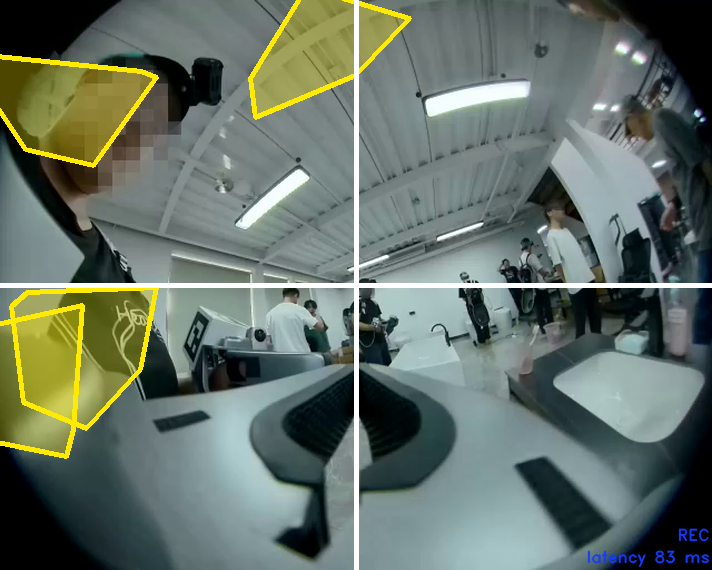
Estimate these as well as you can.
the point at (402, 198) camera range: 2.59 metres.
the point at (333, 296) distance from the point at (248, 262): 2.56 metres.
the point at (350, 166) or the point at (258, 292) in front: The point at (350, 166).
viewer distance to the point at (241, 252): 2.67 metres.
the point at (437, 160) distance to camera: 1.83 metres.
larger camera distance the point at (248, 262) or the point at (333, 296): The point at (333, 296).
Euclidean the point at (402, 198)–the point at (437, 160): 0.85 metres.
